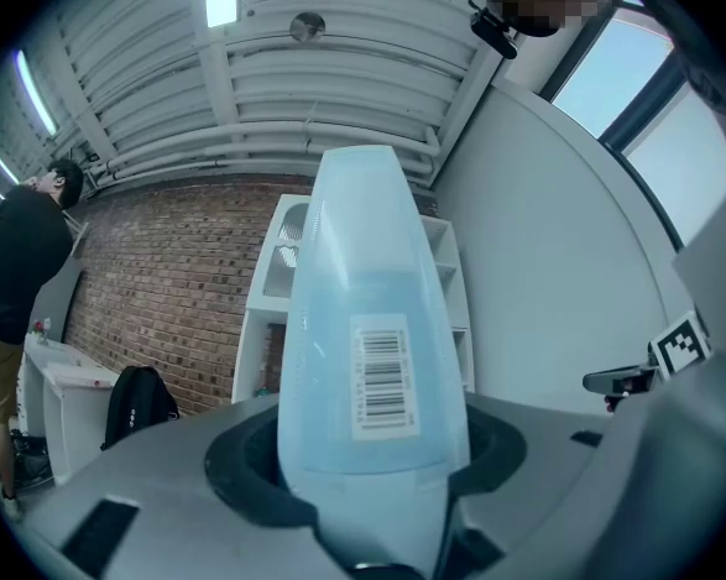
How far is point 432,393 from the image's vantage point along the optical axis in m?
0.067

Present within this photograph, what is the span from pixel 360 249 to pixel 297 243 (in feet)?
2.760

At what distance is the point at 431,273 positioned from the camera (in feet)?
0.310

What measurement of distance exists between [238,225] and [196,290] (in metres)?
0.567

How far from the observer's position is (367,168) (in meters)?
0.131

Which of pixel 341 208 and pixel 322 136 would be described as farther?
pixel 322 136

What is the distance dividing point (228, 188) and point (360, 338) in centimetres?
204.3

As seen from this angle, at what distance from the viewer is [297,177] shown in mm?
1534

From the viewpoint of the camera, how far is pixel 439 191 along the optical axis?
5.303 feet

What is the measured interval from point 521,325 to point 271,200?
1.876 meters

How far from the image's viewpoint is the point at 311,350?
0.258 ft

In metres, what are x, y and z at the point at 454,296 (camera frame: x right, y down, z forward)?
(0.492, 0.033, 0.941)

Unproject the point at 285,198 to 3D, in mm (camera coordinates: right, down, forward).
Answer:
(-440, -517, 954)

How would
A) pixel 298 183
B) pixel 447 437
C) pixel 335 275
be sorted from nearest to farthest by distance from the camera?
1. pixel 447 437
2. pixel 335 275
3. pixel 298 183

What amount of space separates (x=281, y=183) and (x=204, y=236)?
0.791 metres

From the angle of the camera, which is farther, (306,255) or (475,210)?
(475,210)

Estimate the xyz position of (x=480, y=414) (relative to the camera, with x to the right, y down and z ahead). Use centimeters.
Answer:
(4.9, 5.3, 6.2)

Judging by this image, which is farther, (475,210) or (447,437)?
(475,210)

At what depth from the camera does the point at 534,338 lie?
0.627 meters

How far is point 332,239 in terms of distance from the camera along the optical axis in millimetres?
105

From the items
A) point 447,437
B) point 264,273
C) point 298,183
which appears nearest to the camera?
point 447,437

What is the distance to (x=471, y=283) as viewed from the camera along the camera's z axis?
109.9 cm

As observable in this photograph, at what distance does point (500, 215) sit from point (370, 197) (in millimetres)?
1168
